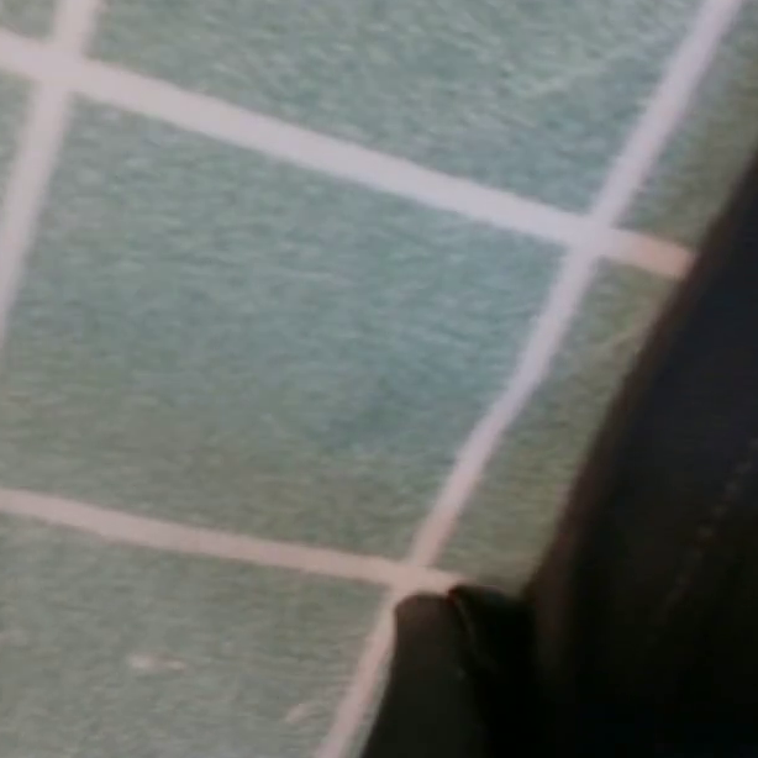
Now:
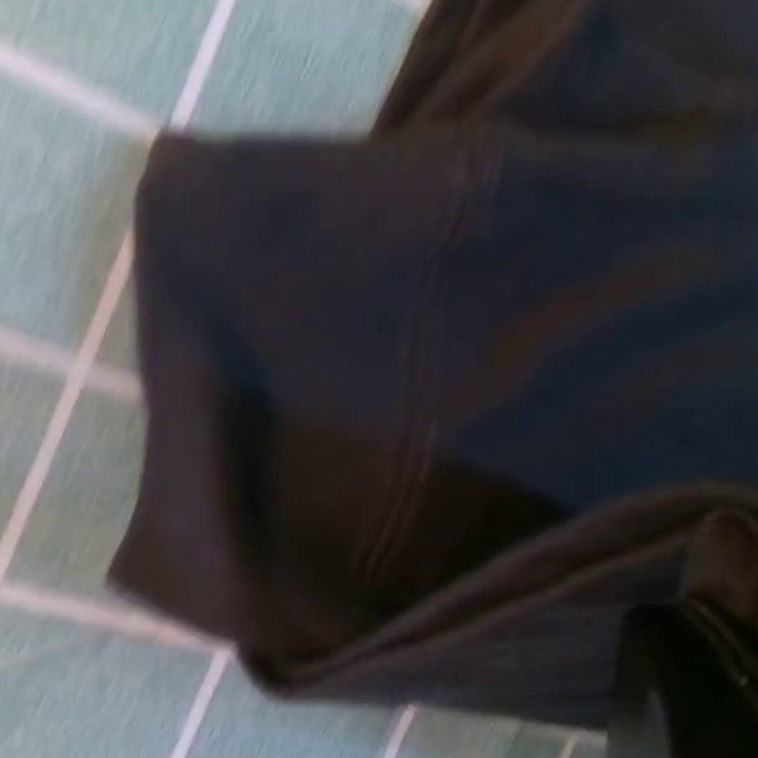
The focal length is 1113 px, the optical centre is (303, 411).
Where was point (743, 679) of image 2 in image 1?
on the gripper
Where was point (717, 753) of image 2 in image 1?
on the gripper
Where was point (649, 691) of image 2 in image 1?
on the gripper
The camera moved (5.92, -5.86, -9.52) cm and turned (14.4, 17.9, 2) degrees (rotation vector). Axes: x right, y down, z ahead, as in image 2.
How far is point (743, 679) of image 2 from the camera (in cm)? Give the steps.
Same point in image 1: it moves with the camera, so can't triangulate
Depth by eye ≈ 9.9 cm
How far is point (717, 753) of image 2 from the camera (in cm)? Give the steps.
Same point in image 1: it moves with the camera, so can't triangulate
Depth by eye ≈ 9.0 cm
